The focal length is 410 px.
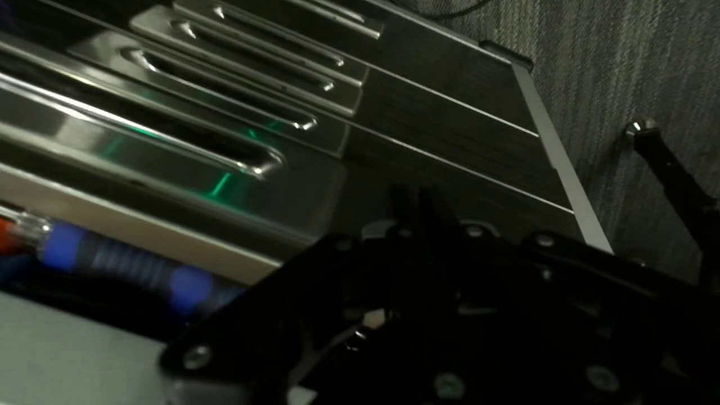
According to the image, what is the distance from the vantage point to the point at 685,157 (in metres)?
1.129
